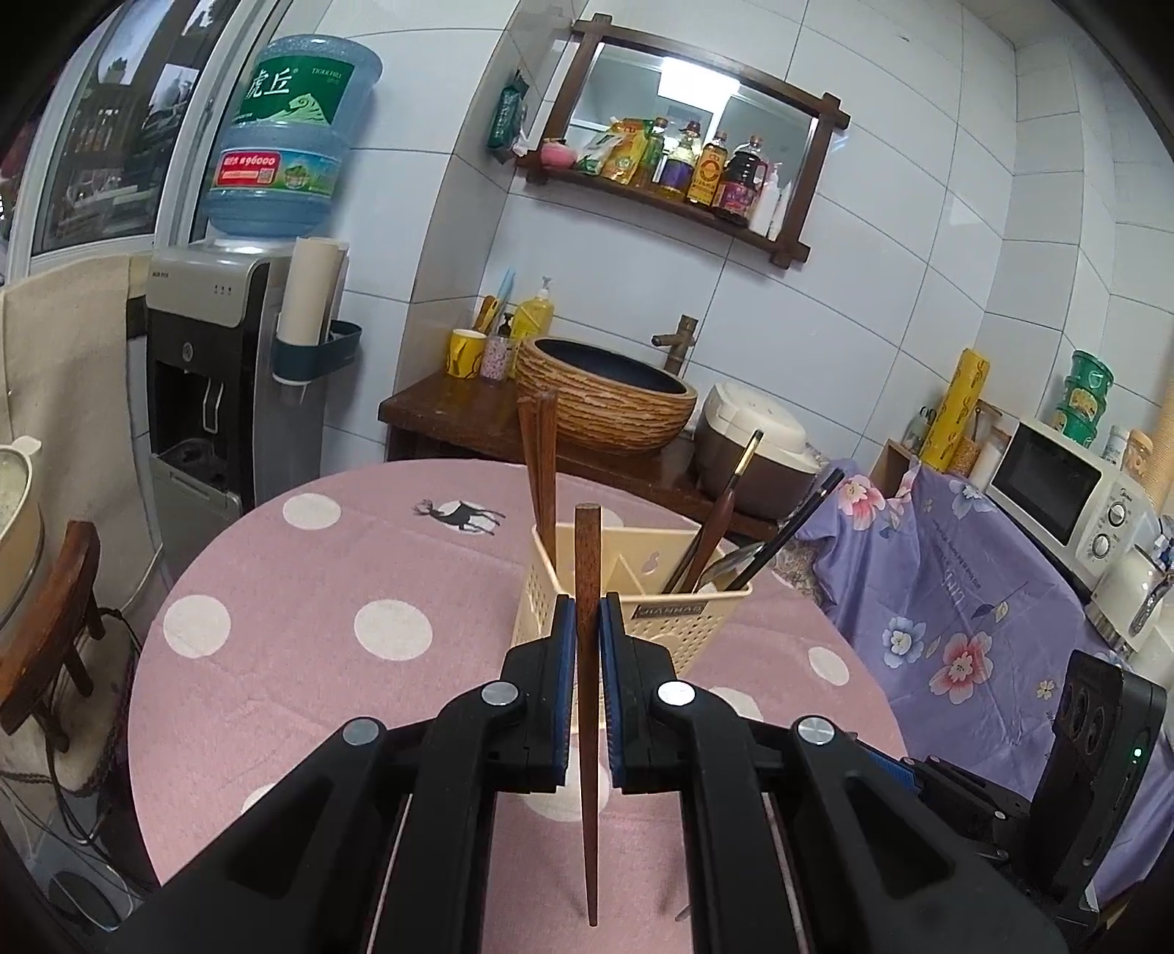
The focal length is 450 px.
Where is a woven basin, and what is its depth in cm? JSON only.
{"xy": [621, 405], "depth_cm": 76.9}
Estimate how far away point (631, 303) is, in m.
1.083
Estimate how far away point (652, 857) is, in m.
0.231
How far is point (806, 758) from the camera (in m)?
0.056
